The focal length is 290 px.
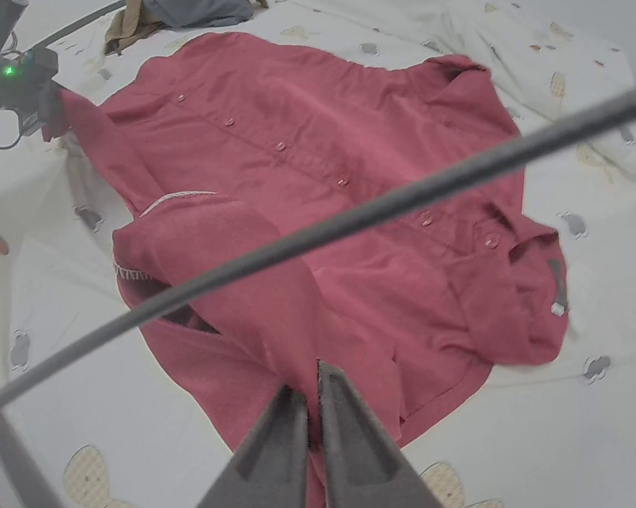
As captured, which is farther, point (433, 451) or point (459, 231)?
point (459, 231)

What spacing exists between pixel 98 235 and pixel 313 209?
0.23 metres

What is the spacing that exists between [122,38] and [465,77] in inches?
30.05

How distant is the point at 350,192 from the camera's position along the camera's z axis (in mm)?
276

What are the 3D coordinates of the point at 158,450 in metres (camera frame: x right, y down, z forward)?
(-0.118, 0.150, 0.178)

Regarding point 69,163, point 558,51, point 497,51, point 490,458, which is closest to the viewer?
point 490,458

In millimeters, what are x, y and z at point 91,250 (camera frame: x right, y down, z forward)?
(-234, 1, 251)

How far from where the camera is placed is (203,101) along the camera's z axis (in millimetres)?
351

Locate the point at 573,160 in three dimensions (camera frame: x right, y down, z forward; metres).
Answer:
(0.388, -0.131, 0.330)

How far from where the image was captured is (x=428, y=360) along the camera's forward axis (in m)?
0.20

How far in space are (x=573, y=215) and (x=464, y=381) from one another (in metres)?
0.26

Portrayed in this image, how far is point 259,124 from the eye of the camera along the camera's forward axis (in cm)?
33.1

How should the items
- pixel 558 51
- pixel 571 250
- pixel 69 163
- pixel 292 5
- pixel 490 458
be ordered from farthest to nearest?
pixel 292 5 > pixel 558 51 > pixel 69 163 > pixel 571 250 > pixel 490 458

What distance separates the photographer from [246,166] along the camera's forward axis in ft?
0.97

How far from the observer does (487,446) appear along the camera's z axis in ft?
0.59

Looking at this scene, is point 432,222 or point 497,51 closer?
point 432,222

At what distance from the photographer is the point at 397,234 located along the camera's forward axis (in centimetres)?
24.7

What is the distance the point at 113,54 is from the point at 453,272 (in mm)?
830

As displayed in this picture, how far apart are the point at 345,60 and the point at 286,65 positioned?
0.327 ft

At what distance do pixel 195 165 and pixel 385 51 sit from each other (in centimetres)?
42.0

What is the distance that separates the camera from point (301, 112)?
0.34 m

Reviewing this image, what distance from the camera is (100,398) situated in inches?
7.55

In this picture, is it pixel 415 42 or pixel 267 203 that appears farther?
pixel 415 42
